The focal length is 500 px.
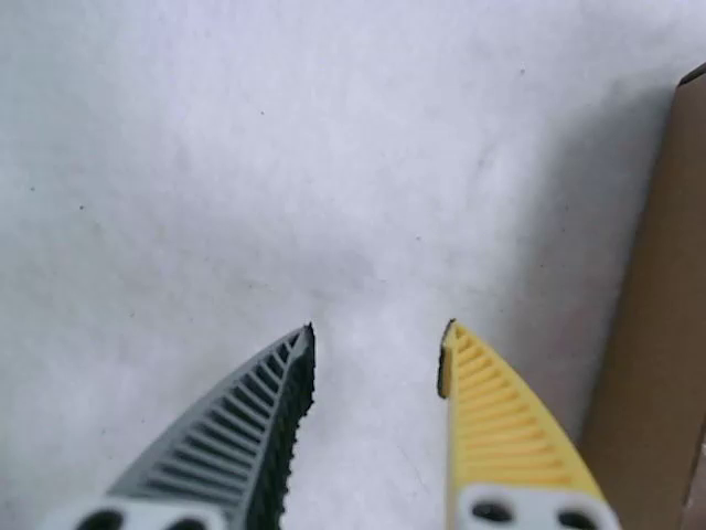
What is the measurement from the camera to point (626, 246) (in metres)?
0.152

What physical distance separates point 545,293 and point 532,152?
0.043m

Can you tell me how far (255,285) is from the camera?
0.154 m

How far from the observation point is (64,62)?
15.6 cm

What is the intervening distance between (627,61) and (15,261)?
0.198 m

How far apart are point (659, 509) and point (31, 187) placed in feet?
0.624

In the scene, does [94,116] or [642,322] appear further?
[94,116]

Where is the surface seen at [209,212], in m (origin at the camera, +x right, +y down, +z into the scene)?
(-0.045, -0.017, 0.155)

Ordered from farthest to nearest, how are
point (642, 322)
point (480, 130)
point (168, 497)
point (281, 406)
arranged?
1. point (480, 130)
2. point (642, 322)
3. point (281, 406)
4. point (168, 497)

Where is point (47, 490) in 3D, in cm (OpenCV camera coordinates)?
(-9.5, 6.9, 15.4)

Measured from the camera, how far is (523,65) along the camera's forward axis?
0.504 feet

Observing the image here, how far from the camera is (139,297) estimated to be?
155mm

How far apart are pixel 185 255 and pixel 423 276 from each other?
0.242ft

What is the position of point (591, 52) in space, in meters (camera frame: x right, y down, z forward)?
(0.073, -0.066, 0.153)

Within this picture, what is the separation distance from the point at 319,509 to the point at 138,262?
9.4 centimetres

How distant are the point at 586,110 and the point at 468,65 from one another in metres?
0.039

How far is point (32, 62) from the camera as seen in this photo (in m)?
0.157

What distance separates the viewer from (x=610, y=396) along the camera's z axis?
0.463 feet

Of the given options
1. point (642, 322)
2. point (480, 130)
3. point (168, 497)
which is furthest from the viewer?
point (480, 130)

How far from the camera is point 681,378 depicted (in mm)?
111

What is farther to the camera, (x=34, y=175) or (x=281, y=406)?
(x=34, y=175)

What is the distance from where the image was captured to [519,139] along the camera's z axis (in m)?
0.153
